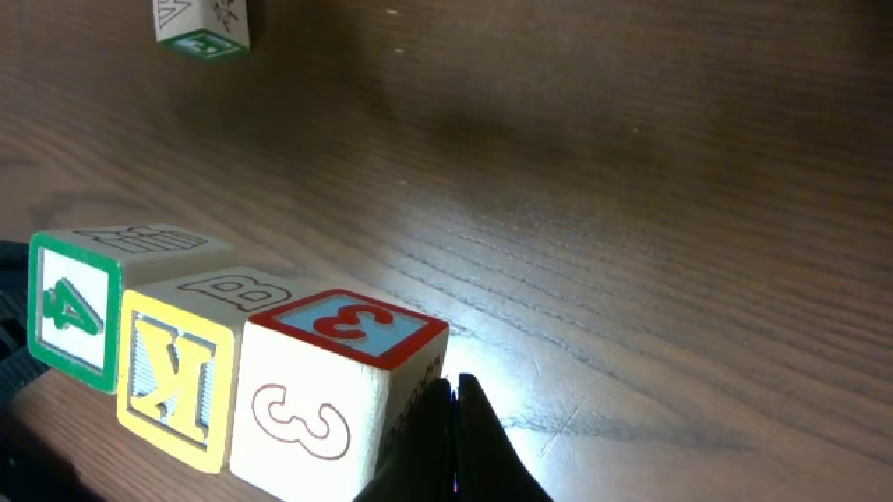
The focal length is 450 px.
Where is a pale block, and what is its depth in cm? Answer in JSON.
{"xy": [342, 353], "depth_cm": 8.1}
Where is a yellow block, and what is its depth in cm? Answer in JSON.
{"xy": [169, 326], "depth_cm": 9.4}
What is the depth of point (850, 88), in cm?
15.1
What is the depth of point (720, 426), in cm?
17.2
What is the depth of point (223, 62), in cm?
23.9
